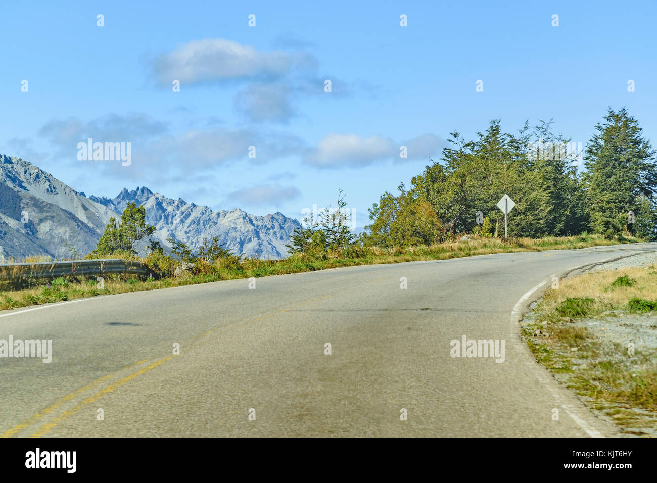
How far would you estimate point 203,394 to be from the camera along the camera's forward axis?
5.40m

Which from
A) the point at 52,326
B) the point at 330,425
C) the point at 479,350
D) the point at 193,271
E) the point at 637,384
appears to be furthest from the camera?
the point at 193,271

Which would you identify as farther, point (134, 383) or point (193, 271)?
point (193, 271)

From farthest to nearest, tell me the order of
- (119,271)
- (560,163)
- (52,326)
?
(560,163)
(119,271)
(52,326)

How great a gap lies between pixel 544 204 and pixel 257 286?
48.1 meters

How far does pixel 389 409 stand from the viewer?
16.2 ft

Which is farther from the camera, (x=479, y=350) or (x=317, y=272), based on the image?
(x=317, y=272)

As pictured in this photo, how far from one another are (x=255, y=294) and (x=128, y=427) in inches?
374

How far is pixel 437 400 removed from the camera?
5.22m

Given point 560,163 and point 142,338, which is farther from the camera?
point 560,163

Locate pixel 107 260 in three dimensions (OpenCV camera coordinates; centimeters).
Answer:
(-672, 58, 1584)

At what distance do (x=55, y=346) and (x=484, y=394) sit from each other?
6141 mm

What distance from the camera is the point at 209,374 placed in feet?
20.5

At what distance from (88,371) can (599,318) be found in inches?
330

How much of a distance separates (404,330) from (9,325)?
707 centimetres

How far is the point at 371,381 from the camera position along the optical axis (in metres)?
5.91

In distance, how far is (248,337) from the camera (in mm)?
8414

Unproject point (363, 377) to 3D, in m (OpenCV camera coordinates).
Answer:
(0.41, 1.59, 6.11)

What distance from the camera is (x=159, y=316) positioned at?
34.0 feet

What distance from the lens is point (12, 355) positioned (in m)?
7.35

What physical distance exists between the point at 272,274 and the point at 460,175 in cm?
4786

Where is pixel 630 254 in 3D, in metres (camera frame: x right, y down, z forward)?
(15.30, 0.65, 26.34)
